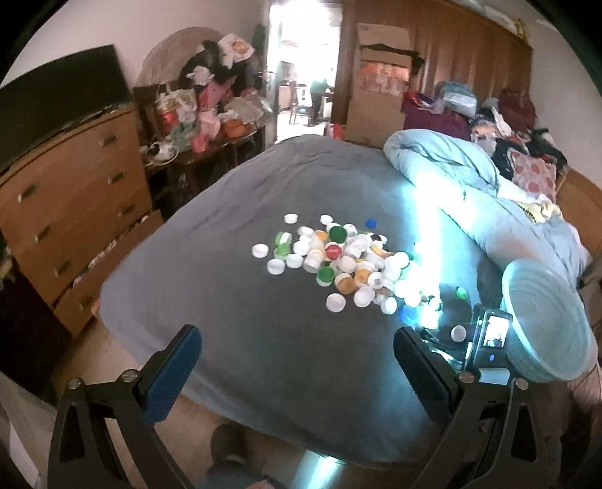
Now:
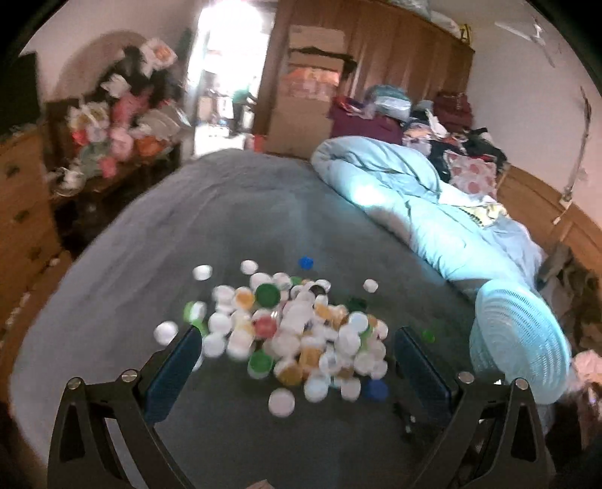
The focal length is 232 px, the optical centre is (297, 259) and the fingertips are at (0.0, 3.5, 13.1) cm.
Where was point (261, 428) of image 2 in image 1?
[316, 315]
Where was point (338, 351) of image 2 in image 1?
[383, 275]
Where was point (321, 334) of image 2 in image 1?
[373, 260]
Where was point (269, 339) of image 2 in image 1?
[334, 260]
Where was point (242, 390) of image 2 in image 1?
[309, 290]
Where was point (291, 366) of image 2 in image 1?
[348, 279]
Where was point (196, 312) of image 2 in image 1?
[284, 239]
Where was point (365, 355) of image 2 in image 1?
[404, 283]
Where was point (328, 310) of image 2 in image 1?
[381, 251]
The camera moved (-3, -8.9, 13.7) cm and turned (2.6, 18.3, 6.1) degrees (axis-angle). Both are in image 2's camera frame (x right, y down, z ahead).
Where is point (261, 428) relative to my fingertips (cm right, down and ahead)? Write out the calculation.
In image 1: (316, 315)
Lens distortion: too large to triangulate
Depth by eye ~ 21.7 cm
Right of the camera ~ -4.3 cm
Down from the camera ~ 20.0 cm
From the fingertips = (right, down, depth) - fingertips = (-4.3, 20.0, 21.7) - (0.0, 3.5, 13.1) = (-4.3, 16.5, 8.6) cm
Between the fingers? no
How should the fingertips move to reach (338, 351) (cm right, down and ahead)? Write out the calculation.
In image 1: (383, 275)
Lens distortion: too large to triangulate
Depth by eye ~ 29.5 cm
Right of the camera ~ 5.6 cm
Down from the camera ~ 12.6 cm
From the fingertips = (right, down, depth) - fingertips = (5.6, 12.6, 29.5) - (0.0, 3.5, 13.1) = (5.6, 9.1, 16.4) cm
Between the fingers? no
